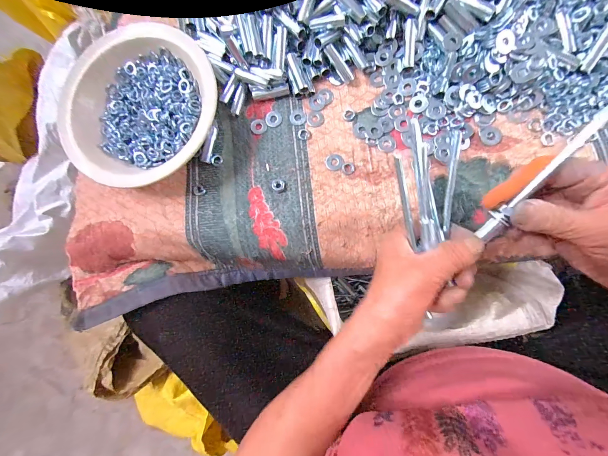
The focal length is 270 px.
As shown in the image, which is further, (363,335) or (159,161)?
(159,161)

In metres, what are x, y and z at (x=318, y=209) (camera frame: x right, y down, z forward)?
(0.016, -0.020, 0.285)

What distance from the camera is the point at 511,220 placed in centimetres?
20.2

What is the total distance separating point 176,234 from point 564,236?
13.19 inches

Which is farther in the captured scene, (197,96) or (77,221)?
(77,221)

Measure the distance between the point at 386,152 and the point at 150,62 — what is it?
0.273 m

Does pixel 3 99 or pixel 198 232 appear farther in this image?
pixel 3 99

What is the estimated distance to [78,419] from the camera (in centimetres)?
74.0

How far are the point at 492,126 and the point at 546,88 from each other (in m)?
0.052

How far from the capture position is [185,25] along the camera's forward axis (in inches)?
12.76

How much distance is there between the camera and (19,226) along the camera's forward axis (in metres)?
0.635

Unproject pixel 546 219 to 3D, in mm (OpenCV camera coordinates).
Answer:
(172, -6, 193)

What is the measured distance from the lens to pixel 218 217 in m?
0.292

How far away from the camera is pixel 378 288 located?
0.224 meters

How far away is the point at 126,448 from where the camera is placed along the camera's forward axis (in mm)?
732

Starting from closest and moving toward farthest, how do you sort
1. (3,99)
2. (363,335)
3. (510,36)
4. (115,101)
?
1. (363,335)
2. (510,36)
3. (115,101)
4. (3,99)

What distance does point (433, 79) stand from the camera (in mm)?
285

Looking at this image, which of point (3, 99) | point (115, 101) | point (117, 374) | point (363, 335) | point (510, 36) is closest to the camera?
point (363, 335)

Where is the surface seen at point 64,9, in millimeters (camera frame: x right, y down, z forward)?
(-445, -404, 503)

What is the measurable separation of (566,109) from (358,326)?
0.929ft

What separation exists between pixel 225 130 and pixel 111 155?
0.122 m

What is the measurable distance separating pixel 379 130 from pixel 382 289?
0.562 ft

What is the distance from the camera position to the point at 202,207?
0.972ft
